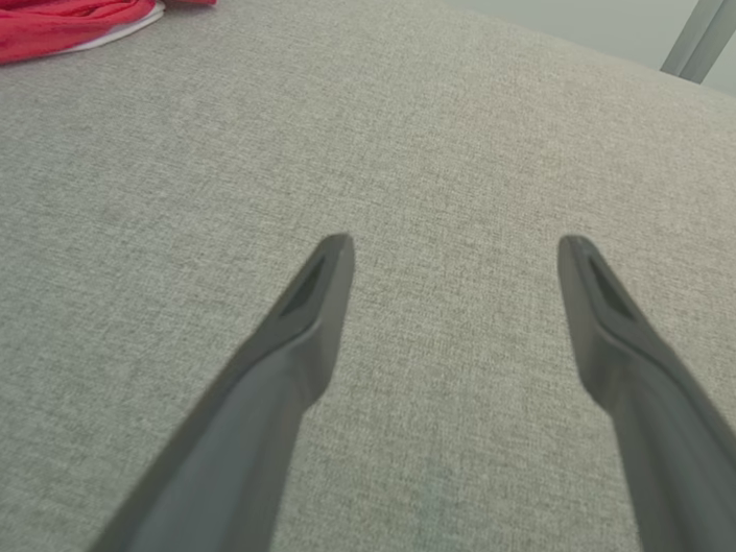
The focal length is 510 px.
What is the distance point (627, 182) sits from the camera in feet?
0.81

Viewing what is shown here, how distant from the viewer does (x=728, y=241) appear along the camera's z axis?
9.00 inches

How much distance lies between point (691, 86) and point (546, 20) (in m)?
0.36

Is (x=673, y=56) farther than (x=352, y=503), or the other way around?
(x=673, y=56)

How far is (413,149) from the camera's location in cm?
23.9

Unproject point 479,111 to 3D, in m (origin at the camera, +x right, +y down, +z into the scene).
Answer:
(0.061, -0.091, 0.270)

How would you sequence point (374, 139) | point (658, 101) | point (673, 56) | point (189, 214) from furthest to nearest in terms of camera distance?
point (673, 56) > point (658, 101) > point (374, 139) > point (189, 214)

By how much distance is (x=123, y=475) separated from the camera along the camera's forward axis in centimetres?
15.0

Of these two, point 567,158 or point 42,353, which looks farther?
point 567,158

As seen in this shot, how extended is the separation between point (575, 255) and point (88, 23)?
265 millimetres

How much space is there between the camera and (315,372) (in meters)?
0.09

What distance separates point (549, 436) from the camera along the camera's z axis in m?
0.16

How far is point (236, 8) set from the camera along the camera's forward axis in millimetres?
311

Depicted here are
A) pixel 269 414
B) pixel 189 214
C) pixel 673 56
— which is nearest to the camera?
pixel 269 414

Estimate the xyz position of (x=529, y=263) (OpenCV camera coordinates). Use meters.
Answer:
(0.067, -0.005, 0.204)

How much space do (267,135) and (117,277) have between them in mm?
90

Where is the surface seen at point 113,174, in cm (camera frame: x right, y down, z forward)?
(-9.8, -4.0, 20.8)

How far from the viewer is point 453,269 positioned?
7.78 inches

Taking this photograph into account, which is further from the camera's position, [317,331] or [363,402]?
[363,402]

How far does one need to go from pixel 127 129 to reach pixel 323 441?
157 mm

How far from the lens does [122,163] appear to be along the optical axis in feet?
0.70

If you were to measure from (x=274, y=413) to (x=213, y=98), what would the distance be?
0.676ft

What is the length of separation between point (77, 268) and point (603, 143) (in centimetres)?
25.4
